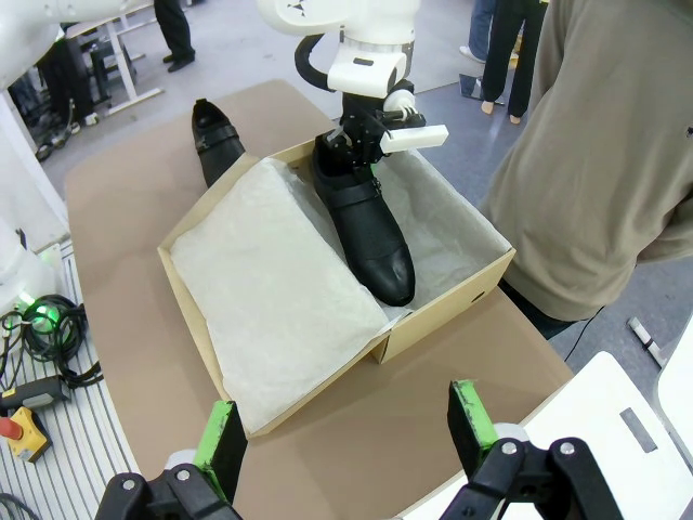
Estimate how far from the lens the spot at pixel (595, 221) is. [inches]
About 16.7 inches

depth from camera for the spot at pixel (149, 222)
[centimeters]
About 69.6 centimeters

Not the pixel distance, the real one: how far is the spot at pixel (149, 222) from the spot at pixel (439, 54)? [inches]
About 95.7 inches

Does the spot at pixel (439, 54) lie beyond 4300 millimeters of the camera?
No

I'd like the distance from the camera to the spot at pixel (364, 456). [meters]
About 0.447 meters

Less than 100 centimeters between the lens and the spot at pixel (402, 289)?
Yes

